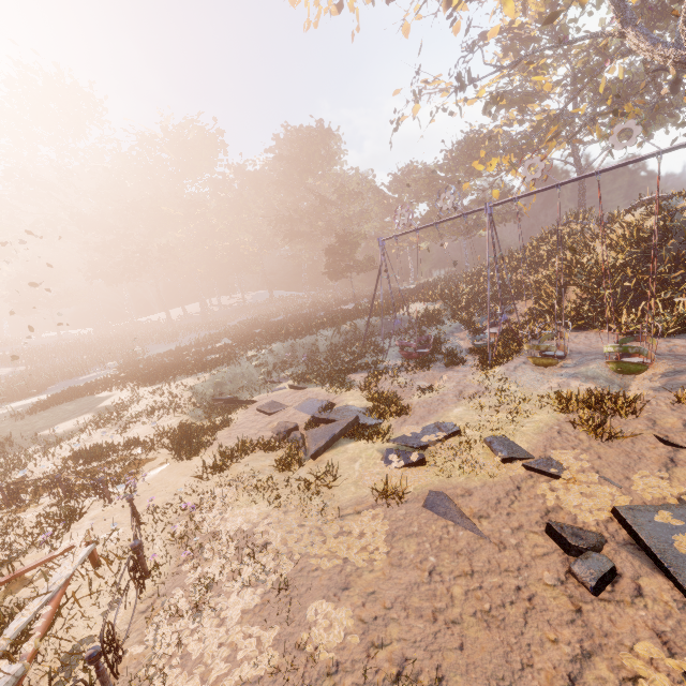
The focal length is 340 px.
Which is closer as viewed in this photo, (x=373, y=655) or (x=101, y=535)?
(x=373, y=655)

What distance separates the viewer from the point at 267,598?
5160 millimetres

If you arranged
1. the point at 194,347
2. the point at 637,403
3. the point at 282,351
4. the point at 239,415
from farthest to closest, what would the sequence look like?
the point at 194,347, the point at 282,351, the point at 239,415, the point at 637,403

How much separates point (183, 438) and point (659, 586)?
11.7 m

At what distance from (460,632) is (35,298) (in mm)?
68413

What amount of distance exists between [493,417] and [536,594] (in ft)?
17.7

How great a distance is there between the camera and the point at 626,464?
264 inches

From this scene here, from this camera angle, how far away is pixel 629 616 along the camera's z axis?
418 cm

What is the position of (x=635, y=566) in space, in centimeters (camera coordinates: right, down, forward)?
(405, 310, 475)

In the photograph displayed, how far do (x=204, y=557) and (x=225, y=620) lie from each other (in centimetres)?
155

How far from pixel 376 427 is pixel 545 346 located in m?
6.71

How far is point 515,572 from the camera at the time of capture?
505cm

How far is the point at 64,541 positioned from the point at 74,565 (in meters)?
2.84

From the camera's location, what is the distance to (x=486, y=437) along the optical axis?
28.0 feet

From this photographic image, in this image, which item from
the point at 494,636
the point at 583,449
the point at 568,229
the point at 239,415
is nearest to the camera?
the point at 494,636

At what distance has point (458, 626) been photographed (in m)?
4.48

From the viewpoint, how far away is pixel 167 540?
700cm

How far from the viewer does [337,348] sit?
22.5 meters

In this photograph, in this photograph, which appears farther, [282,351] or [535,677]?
[282,351]

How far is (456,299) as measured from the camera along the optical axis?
2631 centimetres

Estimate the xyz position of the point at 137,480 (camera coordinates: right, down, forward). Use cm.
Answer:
(-585, 392, 977)

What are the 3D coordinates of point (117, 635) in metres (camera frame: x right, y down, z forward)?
(-3.36, 4.35, 5.11)

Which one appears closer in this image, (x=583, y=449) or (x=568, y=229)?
(x=583, y=449)
